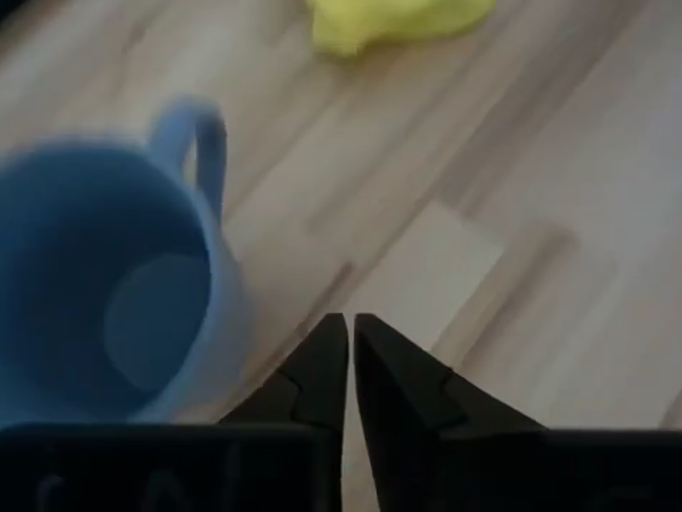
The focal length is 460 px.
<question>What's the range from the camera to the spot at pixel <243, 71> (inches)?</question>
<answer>~10 in.</answer>
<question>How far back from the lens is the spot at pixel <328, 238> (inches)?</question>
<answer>~9 in.</answer>
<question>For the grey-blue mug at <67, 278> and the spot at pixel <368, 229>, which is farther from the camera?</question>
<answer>The spot at pixel <368, 229>.</answer>
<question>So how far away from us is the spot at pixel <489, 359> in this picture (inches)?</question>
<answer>~8 in.</answer>
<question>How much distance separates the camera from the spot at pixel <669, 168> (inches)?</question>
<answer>~9 in.</answer>
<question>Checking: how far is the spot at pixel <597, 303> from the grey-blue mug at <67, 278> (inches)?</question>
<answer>~9 in.</answer>
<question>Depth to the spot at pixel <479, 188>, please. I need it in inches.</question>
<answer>~9 in.</answer>
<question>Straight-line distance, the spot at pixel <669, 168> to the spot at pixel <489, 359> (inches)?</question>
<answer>~5 in.</answer>
